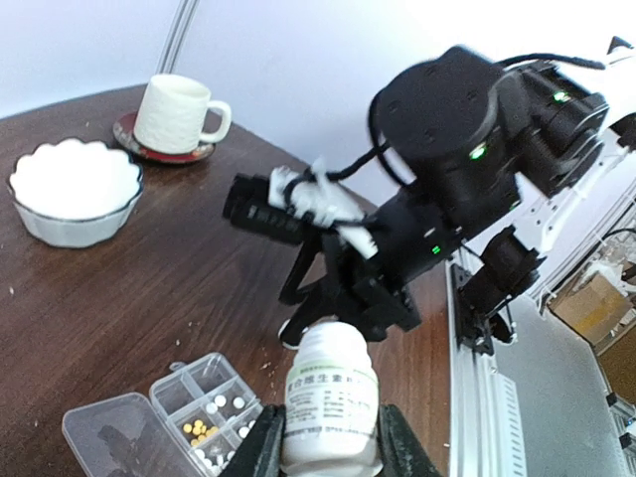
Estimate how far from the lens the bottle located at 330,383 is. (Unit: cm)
8.6 cm.
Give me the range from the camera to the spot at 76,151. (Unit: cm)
28.3 cm.
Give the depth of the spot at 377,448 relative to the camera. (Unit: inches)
3.0 in.
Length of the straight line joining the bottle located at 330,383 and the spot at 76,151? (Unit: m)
0.365 m.
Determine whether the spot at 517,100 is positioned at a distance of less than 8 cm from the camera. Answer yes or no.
No.
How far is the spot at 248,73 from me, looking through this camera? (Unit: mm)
625 mm.
